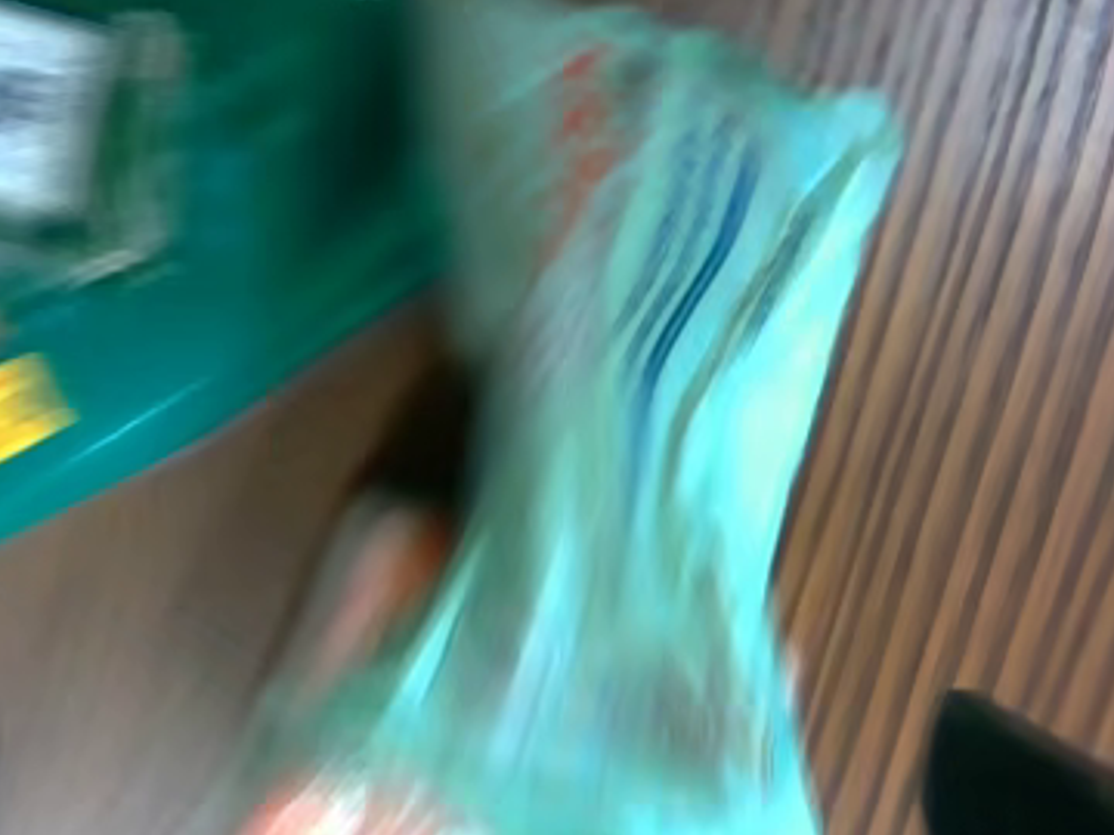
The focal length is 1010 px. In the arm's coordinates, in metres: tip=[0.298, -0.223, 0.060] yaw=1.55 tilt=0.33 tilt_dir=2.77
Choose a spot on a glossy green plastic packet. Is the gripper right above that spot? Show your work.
Glossy green plastic packet: at (536, 771)
Where the gripper would land: (406, 533)
Gap right in the picture ≈ 0.016 m
Gap up in the picture ≈ -0.025 m
Picture right, in the arm's axes = (cos(yaw), sin(yaw)) = (cos(1.55), sin(1.55)) = (0.021, 1.000)
Picture up, in the arm's axes = (-sin(yaw), cos(yaw)) = (-1.000, 0.021)
Move = gap right × picture right + gap up × picture up = 0.016 × (0.021, 1.000) + (-0.025) × (-1.000, 0.021) = (0.025, 0.015) m
Target = tip + move = (0.298, -0.223) + (0.025, 0.015) = (0.323, -0.208) m
Length of the move = √(0.025² + 0.015²) = 0.029 m
Lined up (within 0.02 m)? 0.029 ≥ 0.02, so no
